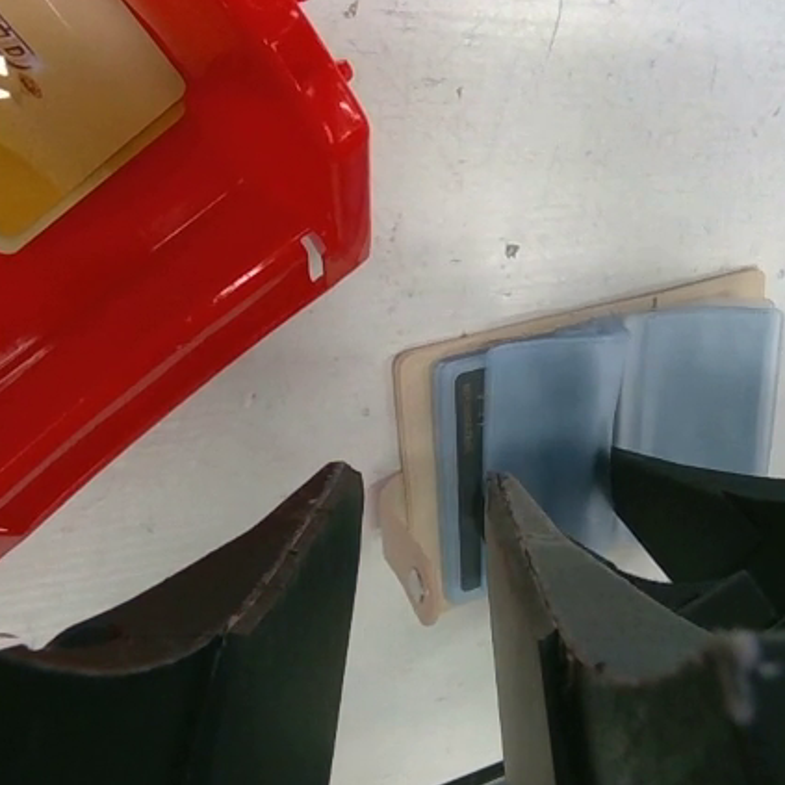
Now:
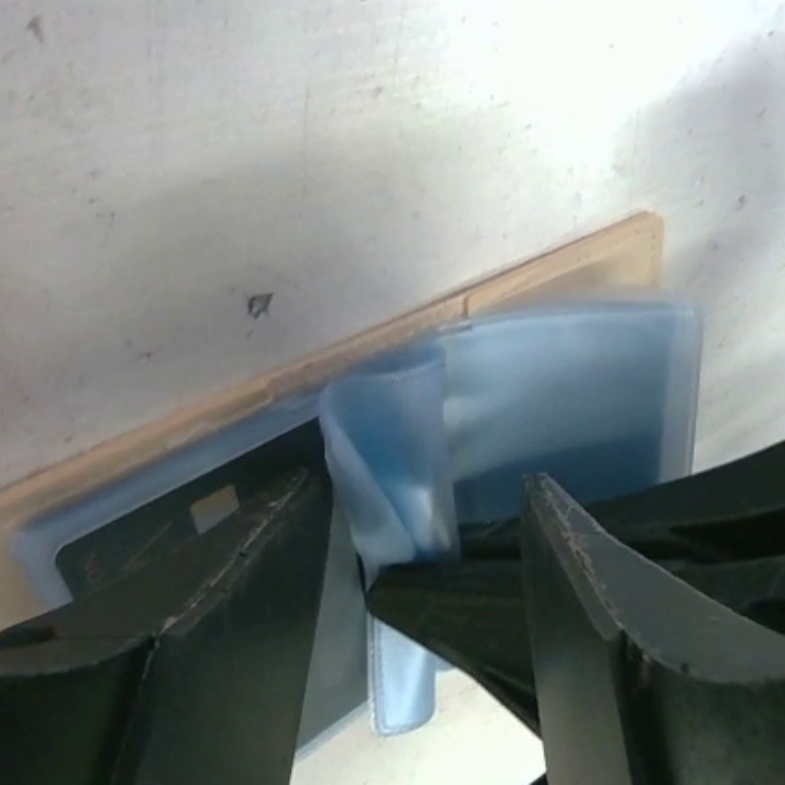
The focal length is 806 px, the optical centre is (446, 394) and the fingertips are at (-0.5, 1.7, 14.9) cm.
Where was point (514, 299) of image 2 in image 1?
[681, 302]
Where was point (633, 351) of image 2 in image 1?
[747, 343]
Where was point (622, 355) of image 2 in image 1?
[737, 350]
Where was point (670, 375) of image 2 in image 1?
[769, 363]
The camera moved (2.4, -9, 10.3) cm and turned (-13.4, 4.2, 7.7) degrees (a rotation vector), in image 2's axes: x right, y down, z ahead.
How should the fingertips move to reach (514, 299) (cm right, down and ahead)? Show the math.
Same point in image 1: (681, 302)
Lens distortion: small
Corrected for the turn = (681, 302) rotated by (13.4, -4.2, -7.7) degrees = (602, 77)
Shift in y = 77 - 299 = -222 px
Pixels from centre = 77 - 394 = -317 px
Depth = (focal length * move down - pixels from centre * move ahead) / shift = (806 * (-9) - (-317) * 10.3) / (-222) = (-7254 - (-3265.1)) / (-222) = -3988.9 / (-222) = 18.0 cm
Right of the camera = (x - centre x) * depth / focal length = (514 - 446) * 18.0 / 806 = 1.5 cm
Down from the camera = (y - centre y) * depth / focal length = (299 - 394) * 18.0 / 806 = -2.1 cm
From the fingertips = (right, down, depth) - fingertips = (1.5, -2.1, 18.0) - (-0.5, 1.7, 14.9) = (2.0, -3.8, 3.1) cm
If I closed now, would that point be between the fingertips? no
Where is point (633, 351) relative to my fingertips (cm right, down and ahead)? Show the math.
Same point in image 1: (747, 343)
Lens distortion: small
Corrected for the turn = (747, 343) rotated by (13.4, -4.2, -7.7) degrees = (672, 114)
Shift in y = 114 - 351 = -237 px
Pixels from centre = 114 - 394 = -280 px
Depth = (focal length * move down - pixels from centre * move ahead) / shift = (806 * (-9) - (-280) * 10.3) / (-237) = (-7254 - (-2884)) / (-237) = -4370 / (-237) = 18.4 cm
Right of the camera = (x - centre x) * depth / focal length = (633 - 446) * 18.4 / 806 = 4.3 cm
Down from the camera = (y - centre y) * depth / focal length = (351 - 394) * 18.4 / 806 = -1.0 cm
From the fingertips = (right, down, depth) - fingertips = (4.3, -1.0, 18.4) - (-0.5, 1.7, 14.9) = (4.8, -2.7, 3.5) cm
If I closed now, would that point be between the fingertips? no
